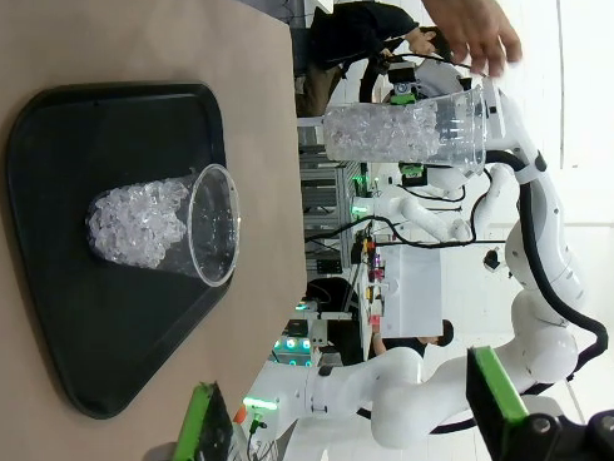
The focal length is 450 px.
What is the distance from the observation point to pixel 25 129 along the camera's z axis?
26.9cm

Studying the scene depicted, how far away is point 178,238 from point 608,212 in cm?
442.1

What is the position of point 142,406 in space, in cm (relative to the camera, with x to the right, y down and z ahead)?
(-16.9, 17.5, 41.2)

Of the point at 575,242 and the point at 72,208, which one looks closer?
the point at 72,208

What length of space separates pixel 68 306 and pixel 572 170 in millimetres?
4242

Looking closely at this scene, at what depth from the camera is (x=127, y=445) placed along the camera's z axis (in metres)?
0.381

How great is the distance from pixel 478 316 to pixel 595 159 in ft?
6.266

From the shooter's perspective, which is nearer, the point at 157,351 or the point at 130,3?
the point at 130,3

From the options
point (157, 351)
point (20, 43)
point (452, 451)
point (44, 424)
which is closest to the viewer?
point (20, 43)

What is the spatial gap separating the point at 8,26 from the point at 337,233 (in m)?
2.321

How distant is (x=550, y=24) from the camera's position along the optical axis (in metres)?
3.283

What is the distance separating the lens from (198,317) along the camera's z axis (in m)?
0.503

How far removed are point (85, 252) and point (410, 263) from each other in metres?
2.583

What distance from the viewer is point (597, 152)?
349.5cm

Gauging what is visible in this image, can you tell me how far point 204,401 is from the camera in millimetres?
125

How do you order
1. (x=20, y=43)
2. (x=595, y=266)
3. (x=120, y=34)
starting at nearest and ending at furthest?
(x=20, y=43), (x=120, y=34), (x=595, y=266)

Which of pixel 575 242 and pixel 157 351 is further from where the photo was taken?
pixel 575 242

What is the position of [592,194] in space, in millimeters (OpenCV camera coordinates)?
(2642, -366, 3619)

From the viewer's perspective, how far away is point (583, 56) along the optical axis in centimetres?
328.5

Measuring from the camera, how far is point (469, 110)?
1.306 ft

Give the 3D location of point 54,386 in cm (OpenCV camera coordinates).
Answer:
(-19.7, 11.6, 29.7)

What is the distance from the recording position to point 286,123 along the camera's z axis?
875mm

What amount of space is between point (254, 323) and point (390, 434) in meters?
0.353
